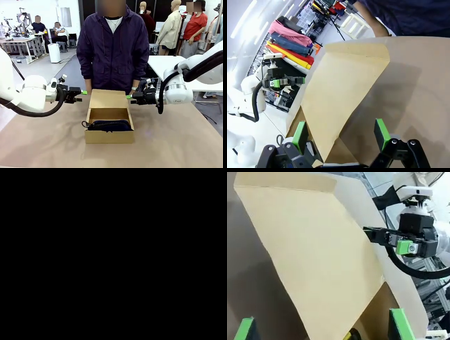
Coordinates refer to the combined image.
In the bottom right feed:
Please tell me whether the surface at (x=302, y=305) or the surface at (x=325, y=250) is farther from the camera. The surface at (x=325, y=250).
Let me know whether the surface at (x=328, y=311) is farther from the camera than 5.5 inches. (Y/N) Y.
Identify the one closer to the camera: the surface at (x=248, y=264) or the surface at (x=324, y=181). The surface at (x=248, y=264).
